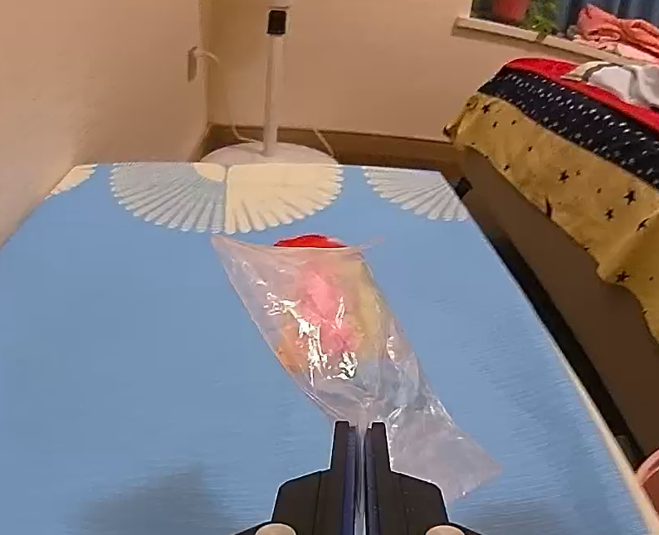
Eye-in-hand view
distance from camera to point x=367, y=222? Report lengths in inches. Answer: 19.8 in
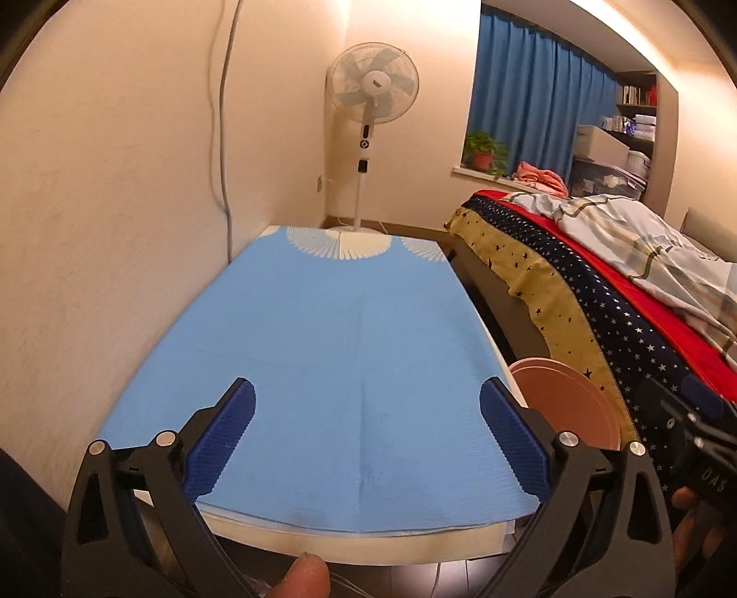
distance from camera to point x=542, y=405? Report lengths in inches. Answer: 17.8 in
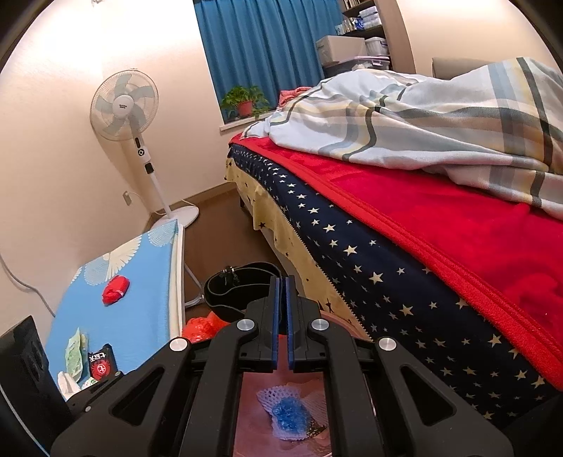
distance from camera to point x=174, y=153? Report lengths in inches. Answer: 53.1 in
